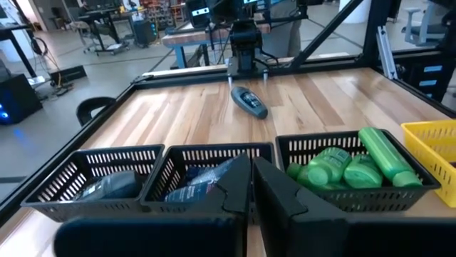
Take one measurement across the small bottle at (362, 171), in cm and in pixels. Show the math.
Real size ≈ 4.4 cm
Edge pixels: (344, 171), (380, 171)
Size in pixels = 380 − 344 = 36 px
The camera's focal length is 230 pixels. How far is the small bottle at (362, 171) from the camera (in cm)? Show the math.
Depth = focal length × real size / size in pixels = 230 × 4.4 / 36 = 28.1 cm
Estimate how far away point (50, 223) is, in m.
0.325
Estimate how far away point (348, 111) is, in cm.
49.3
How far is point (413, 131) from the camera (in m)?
0.328
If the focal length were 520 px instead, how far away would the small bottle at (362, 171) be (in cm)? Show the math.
Depth = focal length × real size / size in pixels = 520 × 4.4 / 36 = 63.6 cm
